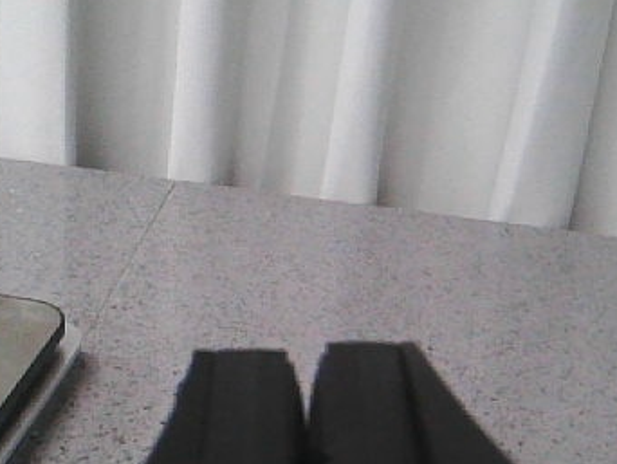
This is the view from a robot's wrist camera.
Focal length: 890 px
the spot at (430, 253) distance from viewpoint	26 inches
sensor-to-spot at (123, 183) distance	28 inches
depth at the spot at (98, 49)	28 inches
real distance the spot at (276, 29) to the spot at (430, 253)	9 inches
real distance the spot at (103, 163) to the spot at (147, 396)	13 inches
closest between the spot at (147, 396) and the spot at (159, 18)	the spot at (147, 396)
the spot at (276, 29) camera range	28 inches
